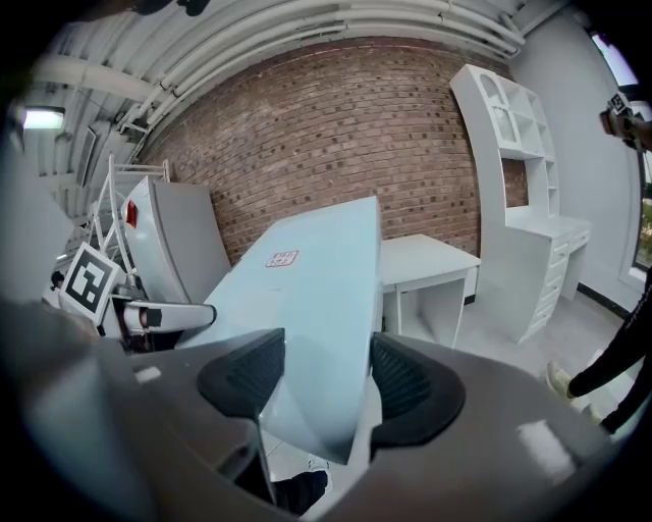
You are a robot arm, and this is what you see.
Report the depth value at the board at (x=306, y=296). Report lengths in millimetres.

123 millimetres

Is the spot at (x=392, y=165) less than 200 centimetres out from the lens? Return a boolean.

true

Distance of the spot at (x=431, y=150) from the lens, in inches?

32.8 inches

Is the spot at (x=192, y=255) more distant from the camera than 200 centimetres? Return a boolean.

false

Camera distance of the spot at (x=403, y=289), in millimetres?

518 millimetres

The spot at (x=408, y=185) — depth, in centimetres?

93.1 centimetres

